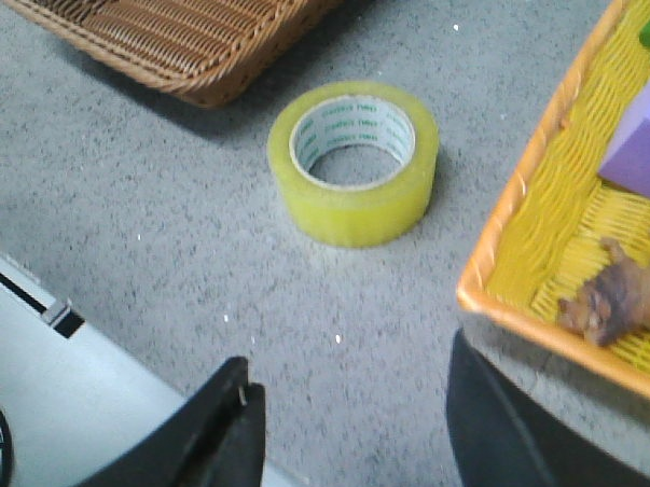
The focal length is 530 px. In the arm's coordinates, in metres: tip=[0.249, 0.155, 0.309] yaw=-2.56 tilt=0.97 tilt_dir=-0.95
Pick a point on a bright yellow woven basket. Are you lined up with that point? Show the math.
Bright yellow woven basket: at (537, 250)
Where the gripper would land if it went straight down: below the picture
Gap right in the picture ≈ 0.098 m
Gap up in the picture ≈ 0.131 m
Picture right, in the arm's axes = (cos(yaw), sin(yaw)) = (cos(-2.56), sin(-2.56)) = (-0.836, -0.549)
Picture up, in the arm's axes = (-sin(yaw), cos(yaw)) = (0.549, -0.836)
Move = gap right × picture right + gap up × picture up = 0.098 × (-0.836, -0.549) + 0.131 × (0.549, -0.836) = (-0.010, -0.163) m
New position = tip + move = (0.249, 0.155) + (-0.010, -0.163) = (0.239, -0.008) m
Length of the move = √((-0.010)² + (-0.163)²) = 0.163 m
Lined up (within 0.02 m)? 0.163 ≥ 0.02, so no
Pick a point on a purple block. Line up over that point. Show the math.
Purple block: at (648, 155)
Where the gripper would land if it went straight down: below the picture
Gap right in the picture ≈ 0.169 m
Gap up in the picture ≈ 0.183 m
Picture right, in the arm's axes = (cos(yaw), sin(yaw)) = (cos(-2.56), sin(-2.56)) = (-0.836, -0.549)
Picture up, in the arm's axes = (-sin(yaw), cos(yaw)) = (0.549, -0.836)
Move = gap right × picture right + gap up × picture up = 0.169 × (-0.836, -0.549) + 0.183 × (0.549, -0.836) = (-0.041, -0.246) m
New position = tip + move = (0.249, 0.155) + (-0.041, -0.246) = (0.208, -0.091) m
Length of the move = √((-0.041)² + (-0.246)²) = 0.249 m
Already lined up (within 0.02 m)? 0.249 ≥ 0.02, so no
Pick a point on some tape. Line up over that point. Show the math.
Tape: at (336, 115)
Where the gripper would land if it went straight down: below the picture
Gap right in the picture ≈ -0.016 m
Gap up in the picture ≈ 0.250 m
Picture right, in the arm's axes = (cos(yaw), sin(yaw)) = (cos(-2.56), sin(-2.56)) = (-0.836, -0.549)
Picture up, in the arm's axes = (-sin(yaw), cos(yaw)) = (0.549, -0.836)
Move = gap right × picture right + gap up × picture up = -0.016 × (-0.836, -0.549) + 0.250 × (0.549, -0.836) = (0.151, -0.200) m
New position = tip + move = (0.249, 0.155) + (0.151, -0.200) = (0.400, -0.045) m
Length of the move = √(0.151² + (-0.200)²) = 0.251 m
Already lined up (within 0.02 m)? 0.251 ≥ 0.02, so no
